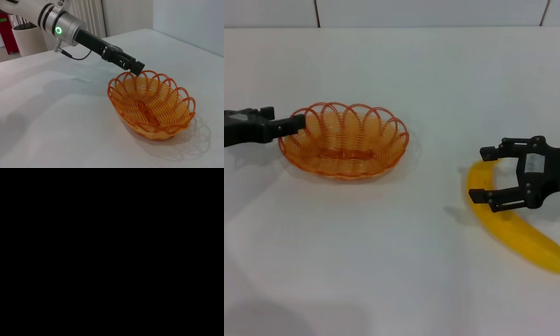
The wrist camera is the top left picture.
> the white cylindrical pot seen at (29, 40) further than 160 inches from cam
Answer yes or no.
no
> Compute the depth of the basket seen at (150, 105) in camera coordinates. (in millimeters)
407 millimeters
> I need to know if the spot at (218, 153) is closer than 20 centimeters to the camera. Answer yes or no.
no
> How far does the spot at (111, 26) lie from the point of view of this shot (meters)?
2.176 meters
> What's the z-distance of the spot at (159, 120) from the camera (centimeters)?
36.8 centimeters
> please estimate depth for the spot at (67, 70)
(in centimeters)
60.5 centimeters
